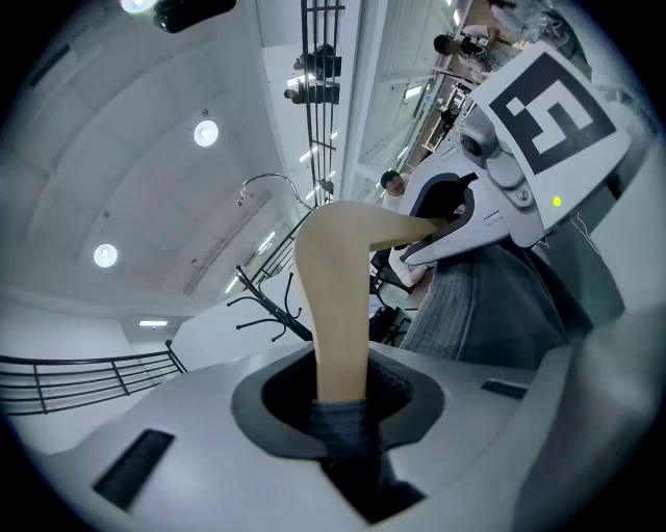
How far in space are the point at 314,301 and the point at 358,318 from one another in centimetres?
2.8

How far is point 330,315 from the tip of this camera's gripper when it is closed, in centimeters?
3.4

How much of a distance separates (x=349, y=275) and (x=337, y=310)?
0.91 inches

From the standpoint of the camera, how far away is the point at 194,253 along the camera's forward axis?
166.24 inches

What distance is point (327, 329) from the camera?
0.279ft

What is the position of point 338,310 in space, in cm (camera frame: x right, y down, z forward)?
(0.3, 2.6, 9.0)

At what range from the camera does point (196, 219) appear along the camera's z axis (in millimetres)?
3739

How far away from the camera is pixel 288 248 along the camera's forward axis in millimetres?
5181

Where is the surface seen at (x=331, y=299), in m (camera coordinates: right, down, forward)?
(-0.001, 0.020, 0.093)

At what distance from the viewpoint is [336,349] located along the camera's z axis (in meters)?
0.082

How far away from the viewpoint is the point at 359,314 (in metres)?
0.091

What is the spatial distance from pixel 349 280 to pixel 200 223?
578.4cm

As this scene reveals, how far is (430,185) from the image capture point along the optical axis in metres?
0.117

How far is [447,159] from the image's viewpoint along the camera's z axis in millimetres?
99

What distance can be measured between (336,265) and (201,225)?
19.143 feet

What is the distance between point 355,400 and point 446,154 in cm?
19.6

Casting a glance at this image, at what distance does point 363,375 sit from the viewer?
0.081 m

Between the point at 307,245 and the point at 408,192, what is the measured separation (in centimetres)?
11.9

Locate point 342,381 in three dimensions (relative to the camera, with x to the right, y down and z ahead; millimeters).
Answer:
(6, 68, 80)

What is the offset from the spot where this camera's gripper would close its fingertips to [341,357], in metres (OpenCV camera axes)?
(-0.003, -0.001, -0.028)
